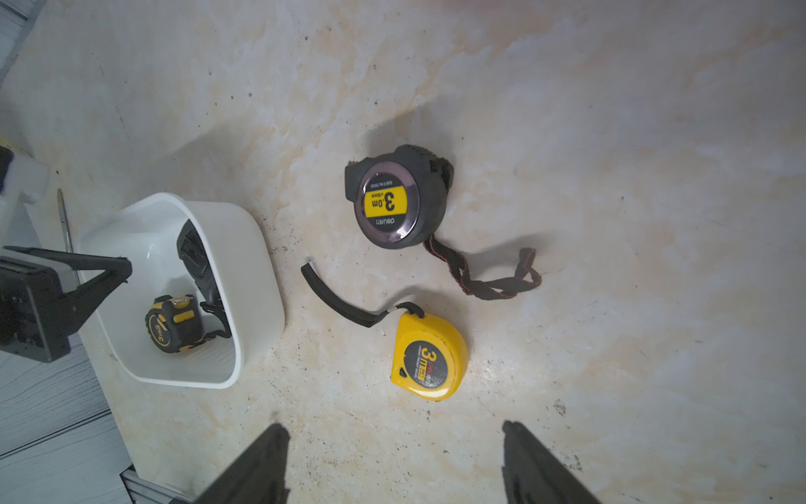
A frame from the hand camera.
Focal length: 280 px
(1) I'd like to know the width of the round black tape measure near (399,184).
Solution: approximately 2.7 in
